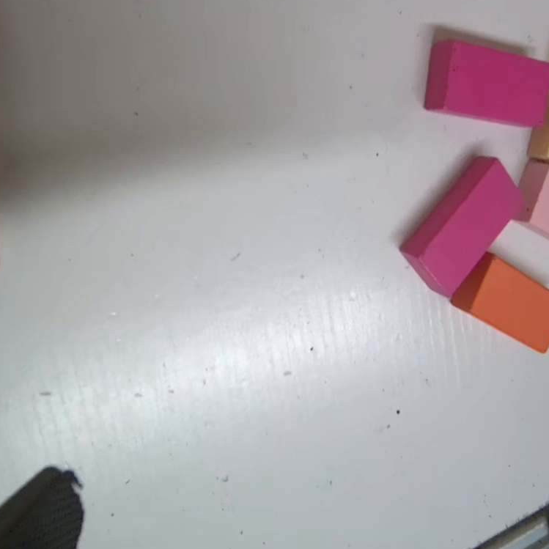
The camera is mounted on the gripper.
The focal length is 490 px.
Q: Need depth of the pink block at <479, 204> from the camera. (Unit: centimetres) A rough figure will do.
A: 22
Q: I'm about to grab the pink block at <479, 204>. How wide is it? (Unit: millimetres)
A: 31
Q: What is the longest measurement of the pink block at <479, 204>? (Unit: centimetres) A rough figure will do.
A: 6
